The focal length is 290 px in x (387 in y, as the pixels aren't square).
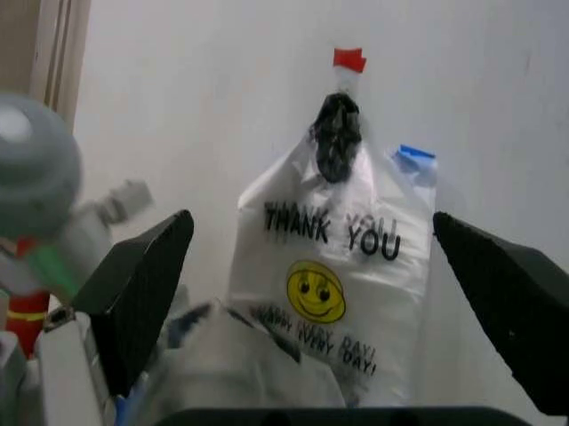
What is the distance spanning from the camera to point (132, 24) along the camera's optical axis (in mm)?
751

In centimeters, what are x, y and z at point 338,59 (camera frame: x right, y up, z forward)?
(10.2, 21.3, 52.3)

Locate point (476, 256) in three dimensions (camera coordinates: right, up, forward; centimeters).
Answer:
(6.7, -1.0, 9.8)

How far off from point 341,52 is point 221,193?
0.310m

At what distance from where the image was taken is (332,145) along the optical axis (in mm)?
476

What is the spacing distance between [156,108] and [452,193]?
0.643 meters

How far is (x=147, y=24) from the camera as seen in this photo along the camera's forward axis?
729 millimetres

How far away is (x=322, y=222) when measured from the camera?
1.544 ft

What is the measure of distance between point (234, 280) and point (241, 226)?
0.071 metres

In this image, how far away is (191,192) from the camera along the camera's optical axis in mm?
636

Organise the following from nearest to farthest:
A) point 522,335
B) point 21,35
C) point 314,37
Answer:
point 522,335, point 314,37, point 21,35

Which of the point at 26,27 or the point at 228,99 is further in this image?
the point at 26,27

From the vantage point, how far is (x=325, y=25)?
0.537 meters

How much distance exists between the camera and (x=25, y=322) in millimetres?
824

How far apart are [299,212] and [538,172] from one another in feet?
1.129

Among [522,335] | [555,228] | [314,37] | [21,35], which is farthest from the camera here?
[21,35]

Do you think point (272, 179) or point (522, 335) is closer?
point (522, 335)

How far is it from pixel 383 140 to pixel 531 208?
213 mm

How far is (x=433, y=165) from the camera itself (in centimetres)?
42.7

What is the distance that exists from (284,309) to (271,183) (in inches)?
6.49

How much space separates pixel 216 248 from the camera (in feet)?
1.962

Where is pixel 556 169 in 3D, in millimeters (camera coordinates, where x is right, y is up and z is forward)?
(373, 47, 388)
